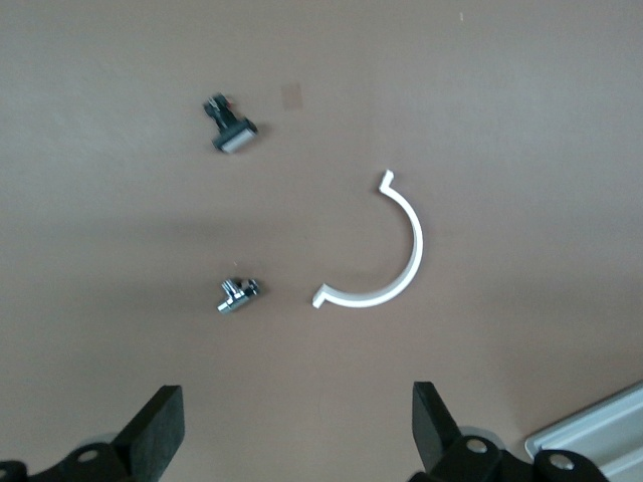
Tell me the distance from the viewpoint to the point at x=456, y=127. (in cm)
Approx. 47.1 cm.
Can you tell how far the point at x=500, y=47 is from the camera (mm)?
Approx. 451 mm.
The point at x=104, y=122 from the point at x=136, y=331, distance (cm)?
Approx. 28.4 cm.
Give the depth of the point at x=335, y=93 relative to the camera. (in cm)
Approx. 46.9 cm.
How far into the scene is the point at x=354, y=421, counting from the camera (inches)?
Approx. 22.0 in.
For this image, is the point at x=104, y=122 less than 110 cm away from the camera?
Yes.
